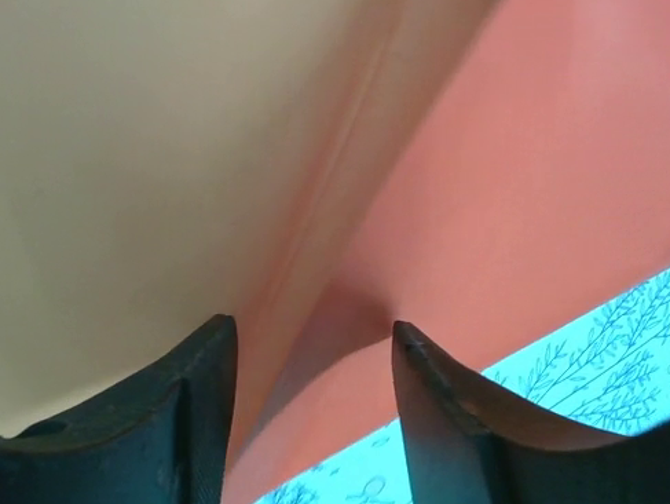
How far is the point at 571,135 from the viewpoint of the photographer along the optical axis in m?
0.183

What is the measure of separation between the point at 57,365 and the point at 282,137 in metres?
0.087

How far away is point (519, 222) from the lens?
0.613ft

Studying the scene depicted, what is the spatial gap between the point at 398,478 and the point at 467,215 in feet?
0.336

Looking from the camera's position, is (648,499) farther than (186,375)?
No

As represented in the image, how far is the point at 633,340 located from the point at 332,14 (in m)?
0.190

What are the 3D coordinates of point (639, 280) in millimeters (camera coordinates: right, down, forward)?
(125, 12, 227)

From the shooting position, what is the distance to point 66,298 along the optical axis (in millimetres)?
136

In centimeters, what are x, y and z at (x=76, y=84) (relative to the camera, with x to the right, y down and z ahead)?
(-6.1, -3.9, 12.4)

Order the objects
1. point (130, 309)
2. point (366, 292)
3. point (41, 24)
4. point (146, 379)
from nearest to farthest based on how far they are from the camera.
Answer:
point (146, 379) < point (41, 24) < point (130, 309) < point (366, 292)

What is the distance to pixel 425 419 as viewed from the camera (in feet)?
0.333

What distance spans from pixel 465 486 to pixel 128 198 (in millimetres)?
104

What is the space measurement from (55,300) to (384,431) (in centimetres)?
11.9

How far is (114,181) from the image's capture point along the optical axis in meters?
0.133

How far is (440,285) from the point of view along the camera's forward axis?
181 millimetres

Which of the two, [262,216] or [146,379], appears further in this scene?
[262,216]

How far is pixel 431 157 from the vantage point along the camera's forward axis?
0.166 m

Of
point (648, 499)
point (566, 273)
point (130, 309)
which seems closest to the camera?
point (648, 499)

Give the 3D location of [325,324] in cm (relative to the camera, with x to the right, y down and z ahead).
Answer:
(-0.3, 2.3, 16.8)

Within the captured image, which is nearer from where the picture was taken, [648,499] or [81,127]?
[648,499]

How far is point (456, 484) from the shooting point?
8.1 centimetres

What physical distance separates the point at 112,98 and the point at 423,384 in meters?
0.098

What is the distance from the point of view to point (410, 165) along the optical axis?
0.539ft
